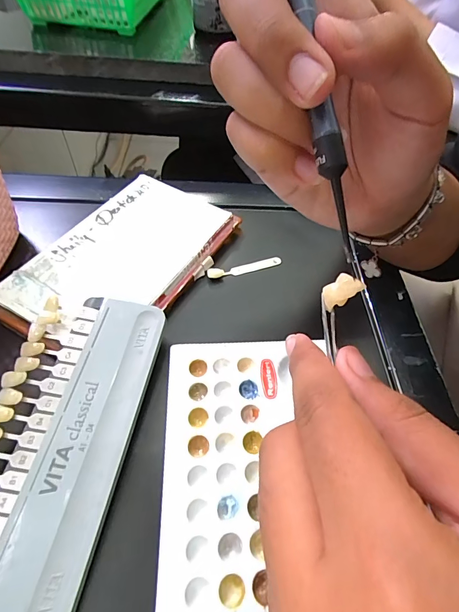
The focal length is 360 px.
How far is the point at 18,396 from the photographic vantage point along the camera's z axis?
189 mm

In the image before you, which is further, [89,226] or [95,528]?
[89,226]

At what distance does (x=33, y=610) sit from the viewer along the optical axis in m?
0.151

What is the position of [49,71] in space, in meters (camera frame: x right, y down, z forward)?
(-0.153, -0.202, 0.310)

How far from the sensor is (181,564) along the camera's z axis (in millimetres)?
156

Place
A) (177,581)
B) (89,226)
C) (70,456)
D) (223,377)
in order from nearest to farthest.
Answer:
(177,581) → (70,456) → (223,377) → (89,226)

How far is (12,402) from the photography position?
0.616ft

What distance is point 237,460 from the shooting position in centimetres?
17.9

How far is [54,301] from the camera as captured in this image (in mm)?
216

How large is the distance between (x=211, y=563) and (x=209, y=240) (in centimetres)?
18.4

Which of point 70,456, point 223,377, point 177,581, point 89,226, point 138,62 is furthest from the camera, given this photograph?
point 138,62

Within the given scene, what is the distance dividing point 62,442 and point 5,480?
26mm

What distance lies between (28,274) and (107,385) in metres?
0.096

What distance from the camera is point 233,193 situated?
1.009 ft

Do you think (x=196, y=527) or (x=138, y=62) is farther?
(x=138, y=62)

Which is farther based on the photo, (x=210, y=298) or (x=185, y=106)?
(x=185, y=106)

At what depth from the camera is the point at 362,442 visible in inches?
3.09

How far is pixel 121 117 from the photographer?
308 mm

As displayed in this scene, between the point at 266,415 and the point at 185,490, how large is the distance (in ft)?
0.169

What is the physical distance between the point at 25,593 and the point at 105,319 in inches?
4.63

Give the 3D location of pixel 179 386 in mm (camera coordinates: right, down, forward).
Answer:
(-26, 42, 200)

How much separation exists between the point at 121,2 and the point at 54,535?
0.393m

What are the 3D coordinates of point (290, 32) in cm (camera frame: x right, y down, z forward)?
(1.6, -7.1, 8.9)
